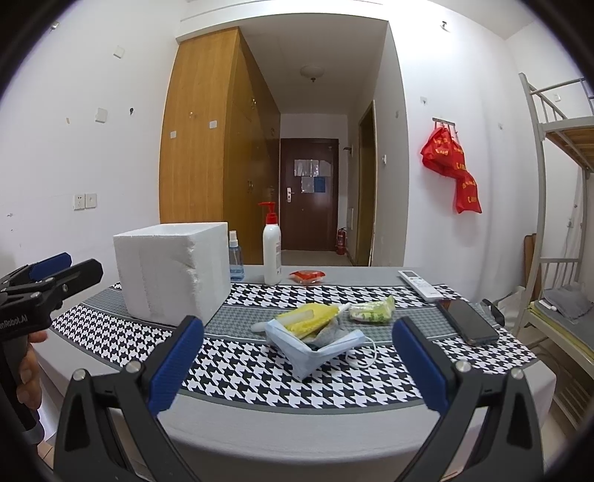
What's the z-distance of the foam box at (173, 273) from the camera? Roughly is fine. Use a full sentence.
Answer:
The distance between the lens and the foam box at (173, 273) is 0.32 metres.
What's the z-distance of the yellow cloth at (310, 321) from the camera? Roughly is fine. Use a full sentence.
Answer:
The distance between the lens and the yellow cloth at (310, 321) is 0.30 metres.
What's the z-distance of the green-and-white packet at (373, 313) from the camera? Roughly is fine. Use a full sentence.
Answer:
The distance between the lens and the green-and-white packet at (373, 313) is 0.37 metres.
What's the z-distance of the surface at (290, 435) from the camera? Roughly is fine. Use a full sentence.
Answer:
The distance between the lens and the surface at (290, 435) is 0.17 metres.
What's the z-distance of the small blue spray bottle at (236, 260) from the camera? Roughly is fine. Use a full sentence.
Answer:
The distance between the lens and the small blue spray bottle at (236, 260) is 0.58 metres.
What's the z-distance of the dark phone at (468, 321) from the camera? Roughly is fine. Use a full sentence.
Answer:
The distance between the lens and the dark phone at (468, 321) is 0.32 metres.
